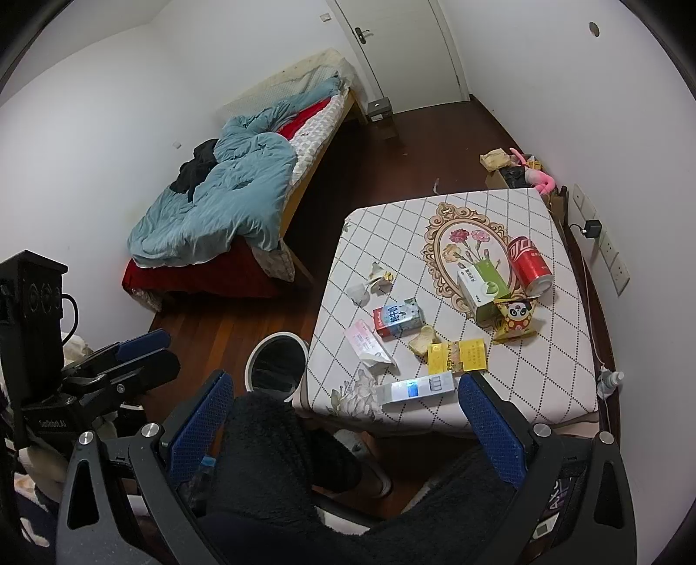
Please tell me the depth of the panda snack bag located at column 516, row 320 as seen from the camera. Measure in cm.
37.1 centimeters

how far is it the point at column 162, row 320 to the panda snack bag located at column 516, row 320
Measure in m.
2.266 meters

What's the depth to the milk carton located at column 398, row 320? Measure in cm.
48.6 centimeters

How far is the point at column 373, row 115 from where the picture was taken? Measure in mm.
1771 millimeters

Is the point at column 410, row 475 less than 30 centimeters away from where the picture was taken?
no

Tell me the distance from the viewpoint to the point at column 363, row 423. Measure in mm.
463 millimeters

